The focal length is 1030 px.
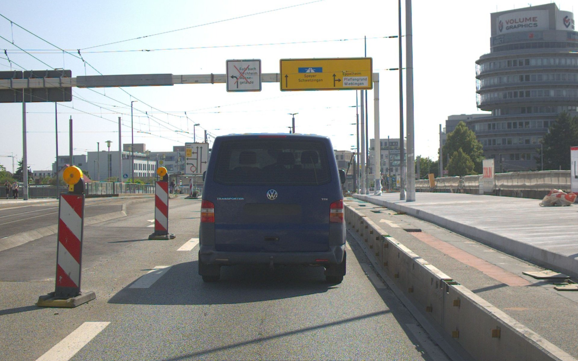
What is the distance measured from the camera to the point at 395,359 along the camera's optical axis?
8.21m

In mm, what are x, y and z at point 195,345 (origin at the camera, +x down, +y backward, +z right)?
(1394, -8776, -797)

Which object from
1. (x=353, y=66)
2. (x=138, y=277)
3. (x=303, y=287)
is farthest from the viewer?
(x=353, y=66)

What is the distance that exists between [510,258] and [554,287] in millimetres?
4105

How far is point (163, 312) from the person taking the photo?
10664 millimetres

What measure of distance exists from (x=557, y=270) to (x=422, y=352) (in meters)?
8.14

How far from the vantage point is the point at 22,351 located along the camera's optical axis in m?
8.45

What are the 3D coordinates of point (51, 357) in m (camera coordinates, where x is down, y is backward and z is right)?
(1.40, -8.20, -1.88)

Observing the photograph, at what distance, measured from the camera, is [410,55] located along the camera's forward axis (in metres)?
47.9

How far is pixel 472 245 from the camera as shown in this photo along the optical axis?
21297mm

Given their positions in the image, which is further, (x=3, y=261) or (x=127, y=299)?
(x=3, y=261)

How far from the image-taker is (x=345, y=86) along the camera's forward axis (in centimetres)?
6479

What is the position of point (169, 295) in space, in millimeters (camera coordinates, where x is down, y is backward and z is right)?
(1342, -12179, -1407)

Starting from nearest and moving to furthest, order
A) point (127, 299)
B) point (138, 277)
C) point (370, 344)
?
1. point (370, 344)
2. point (127, 299)
3. point (138, 277)

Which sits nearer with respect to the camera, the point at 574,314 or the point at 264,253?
the point at 574,314

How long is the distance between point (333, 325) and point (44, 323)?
2779 mm

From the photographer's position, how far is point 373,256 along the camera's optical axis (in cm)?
1743

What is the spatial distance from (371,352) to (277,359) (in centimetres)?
81

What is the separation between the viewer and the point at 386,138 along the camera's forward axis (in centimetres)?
6487

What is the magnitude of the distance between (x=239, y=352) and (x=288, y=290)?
4.29 meters

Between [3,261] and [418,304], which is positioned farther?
[3,261]

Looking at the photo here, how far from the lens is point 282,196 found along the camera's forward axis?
12314 millimetres

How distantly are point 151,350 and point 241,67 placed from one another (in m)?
57.0
